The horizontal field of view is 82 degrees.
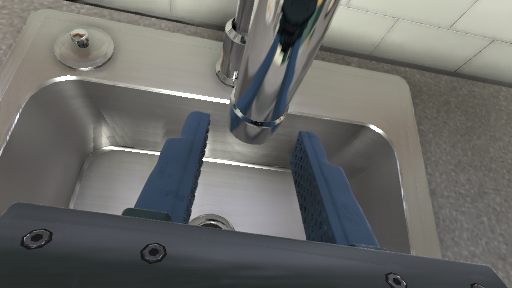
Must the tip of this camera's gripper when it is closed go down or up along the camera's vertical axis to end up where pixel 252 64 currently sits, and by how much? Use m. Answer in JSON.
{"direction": "up", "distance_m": 0.023}

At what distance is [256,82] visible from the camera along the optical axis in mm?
99

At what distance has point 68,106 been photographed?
0.392m

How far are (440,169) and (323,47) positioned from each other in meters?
0.248

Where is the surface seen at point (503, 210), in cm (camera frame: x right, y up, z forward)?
(33.3, -8.9, 39.9)

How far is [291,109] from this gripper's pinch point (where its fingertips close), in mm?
253

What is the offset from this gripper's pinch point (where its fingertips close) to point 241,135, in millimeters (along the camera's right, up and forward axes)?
(-4, 1, -21)

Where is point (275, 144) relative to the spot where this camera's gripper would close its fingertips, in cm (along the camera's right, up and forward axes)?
(3.3, -0.4, 32.1)

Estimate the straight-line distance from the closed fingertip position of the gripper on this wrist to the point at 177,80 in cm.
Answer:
26.1

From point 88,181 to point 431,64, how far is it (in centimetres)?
58.9

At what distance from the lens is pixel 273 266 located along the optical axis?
0.196ft

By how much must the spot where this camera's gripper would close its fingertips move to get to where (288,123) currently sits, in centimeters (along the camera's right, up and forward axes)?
(4.8, 2.6, 26.7)

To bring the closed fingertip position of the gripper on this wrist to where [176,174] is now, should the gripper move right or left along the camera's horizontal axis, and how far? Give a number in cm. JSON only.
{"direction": "left", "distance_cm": 2.4}

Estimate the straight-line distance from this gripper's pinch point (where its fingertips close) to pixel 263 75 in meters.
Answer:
0.061

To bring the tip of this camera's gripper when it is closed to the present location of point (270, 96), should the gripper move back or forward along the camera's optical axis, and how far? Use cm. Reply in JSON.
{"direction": "back", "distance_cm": 5.0}

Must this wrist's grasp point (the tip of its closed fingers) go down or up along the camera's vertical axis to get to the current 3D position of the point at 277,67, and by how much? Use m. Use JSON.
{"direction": "up", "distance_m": 0.020}

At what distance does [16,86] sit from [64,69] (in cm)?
5.2

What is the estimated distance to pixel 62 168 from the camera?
425mm

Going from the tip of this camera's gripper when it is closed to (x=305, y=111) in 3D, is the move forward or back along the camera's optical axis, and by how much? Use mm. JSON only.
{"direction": "forward", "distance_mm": 248}

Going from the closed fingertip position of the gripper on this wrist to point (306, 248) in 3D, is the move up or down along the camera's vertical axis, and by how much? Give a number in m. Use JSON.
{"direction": "down", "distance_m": 0.026}
